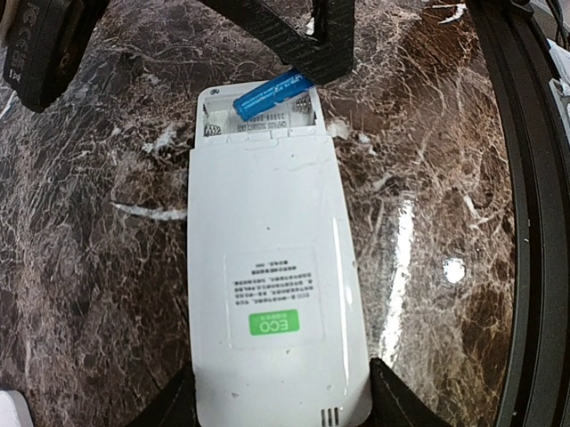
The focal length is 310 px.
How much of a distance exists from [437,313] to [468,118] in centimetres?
10.1

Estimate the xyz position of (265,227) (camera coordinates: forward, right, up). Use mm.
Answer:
(98, -4, -4)

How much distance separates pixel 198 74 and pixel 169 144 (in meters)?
0.05

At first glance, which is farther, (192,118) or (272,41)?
(192,118)

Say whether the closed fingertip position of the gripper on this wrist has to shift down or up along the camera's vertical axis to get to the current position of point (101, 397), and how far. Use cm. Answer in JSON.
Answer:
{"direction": "down", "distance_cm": 2.0}

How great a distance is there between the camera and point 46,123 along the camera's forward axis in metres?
0.14

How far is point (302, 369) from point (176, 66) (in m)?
0.16

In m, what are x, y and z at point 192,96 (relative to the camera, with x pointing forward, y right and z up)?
(0.143, -0.043, 0.060)

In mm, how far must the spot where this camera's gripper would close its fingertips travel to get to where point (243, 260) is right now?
42

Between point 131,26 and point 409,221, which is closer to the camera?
point 409,221

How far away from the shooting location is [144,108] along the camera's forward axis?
14.2 centimetres

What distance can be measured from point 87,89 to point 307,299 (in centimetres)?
17.4

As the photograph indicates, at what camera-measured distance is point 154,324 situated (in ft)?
0.34

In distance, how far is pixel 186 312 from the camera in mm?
106

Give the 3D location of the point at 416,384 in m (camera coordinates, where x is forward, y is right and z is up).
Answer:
(0.093, 0.051, -0.063)

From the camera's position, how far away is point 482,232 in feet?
0.37

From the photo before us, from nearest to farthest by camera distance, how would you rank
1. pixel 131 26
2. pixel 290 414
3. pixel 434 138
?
pixel 290 414 < pixel 434 138 < pixel 131 26

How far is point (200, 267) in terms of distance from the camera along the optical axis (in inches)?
3.71

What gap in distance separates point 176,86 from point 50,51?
0.255 feet

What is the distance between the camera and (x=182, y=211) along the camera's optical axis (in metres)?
0.12

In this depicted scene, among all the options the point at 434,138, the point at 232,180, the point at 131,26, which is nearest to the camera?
the point at 232,180

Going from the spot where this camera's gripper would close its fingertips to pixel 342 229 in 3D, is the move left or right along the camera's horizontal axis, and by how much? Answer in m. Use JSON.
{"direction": "right", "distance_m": 0.019}

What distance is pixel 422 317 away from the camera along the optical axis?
0.333ft

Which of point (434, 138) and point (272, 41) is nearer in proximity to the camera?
point (272, 41)

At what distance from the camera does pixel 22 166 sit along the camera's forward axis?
13.5cm

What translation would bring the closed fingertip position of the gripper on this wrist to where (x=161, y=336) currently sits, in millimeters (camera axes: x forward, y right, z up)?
(11, -46, 8)

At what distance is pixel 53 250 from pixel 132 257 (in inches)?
1.81
